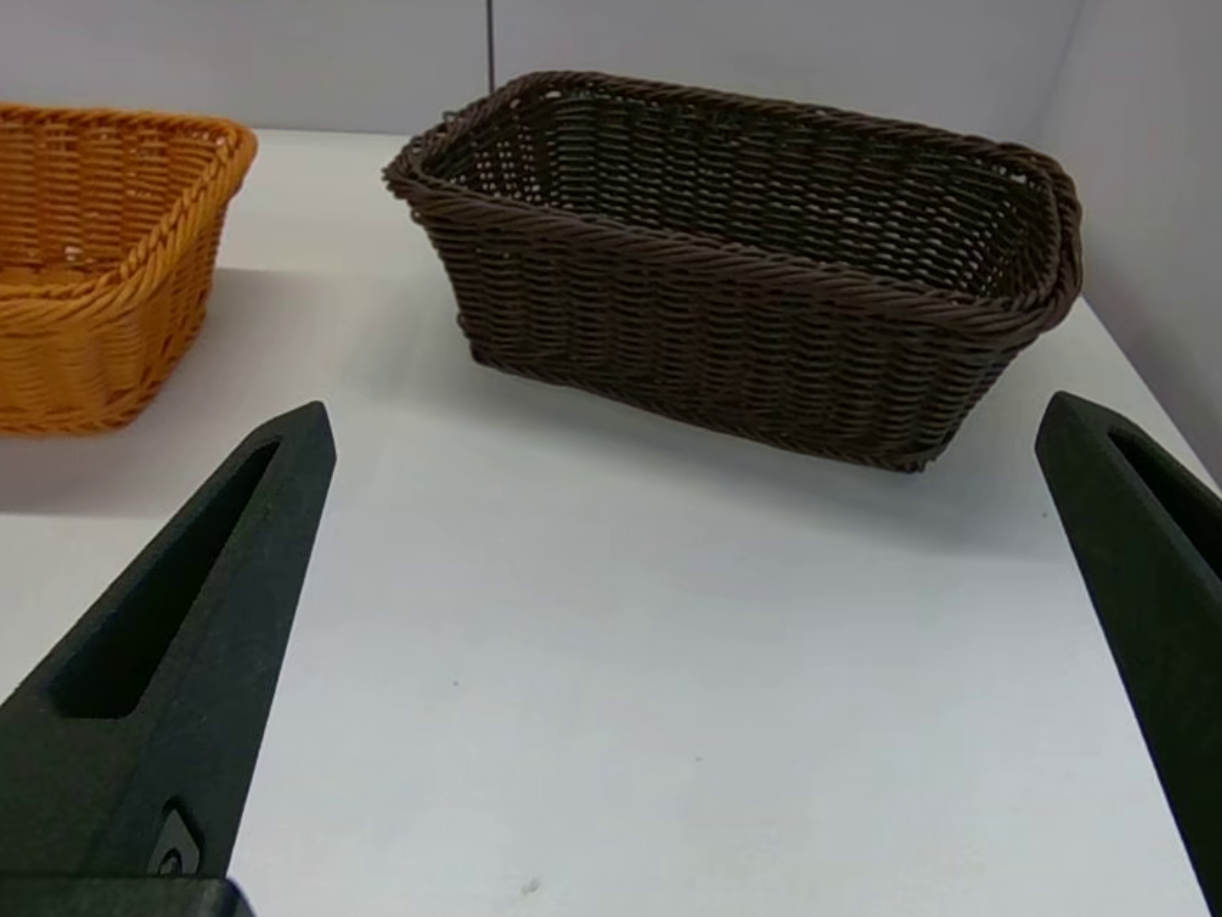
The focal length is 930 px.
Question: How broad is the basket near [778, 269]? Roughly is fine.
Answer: 26 cm

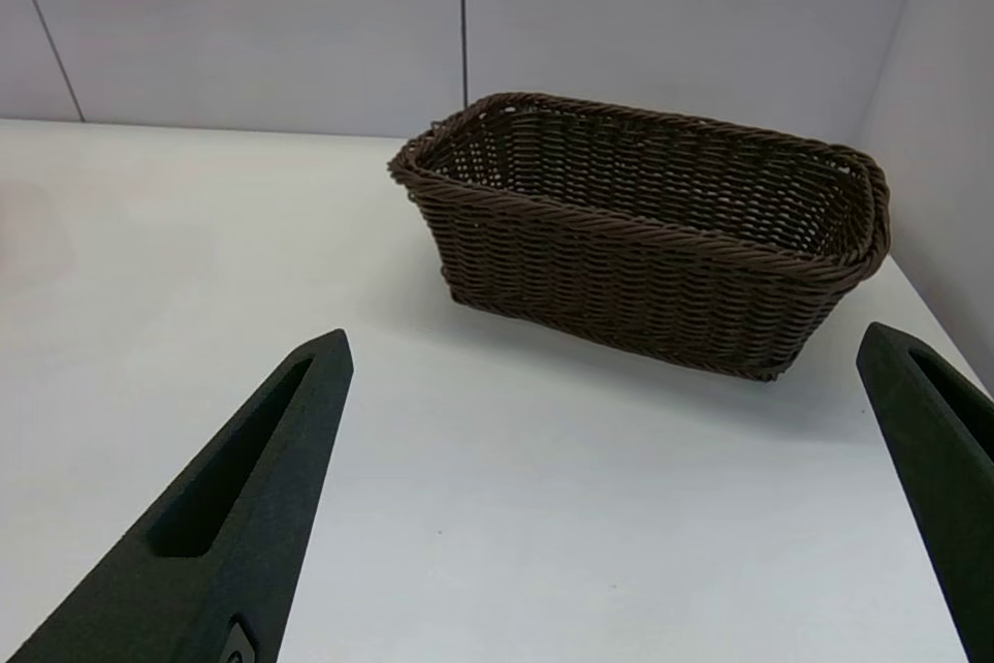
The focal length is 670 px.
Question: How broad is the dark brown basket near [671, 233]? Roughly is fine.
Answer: 25 cm

